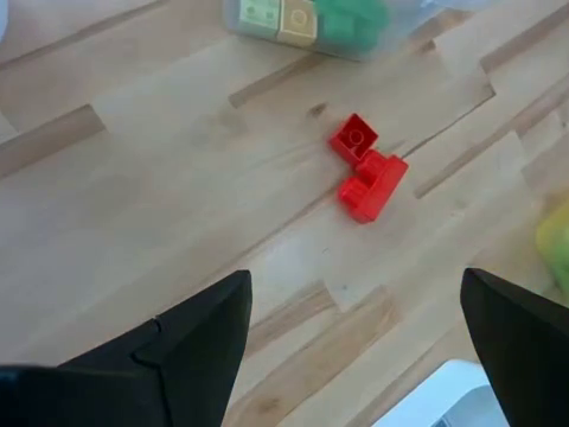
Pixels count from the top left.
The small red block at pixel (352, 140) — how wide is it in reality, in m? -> Around 0.032 meters.
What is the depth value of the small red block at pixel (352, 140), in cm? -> Around 35.3 centimeters.
